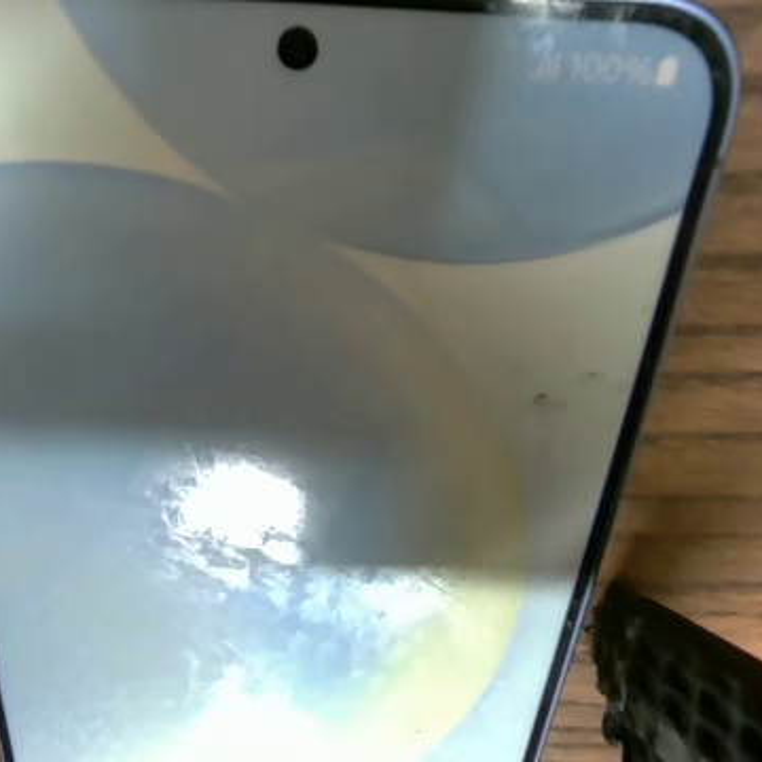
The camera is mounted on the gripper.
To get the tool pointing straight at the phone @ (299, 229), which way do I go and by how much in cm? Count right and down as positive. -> 0.1, -5.6
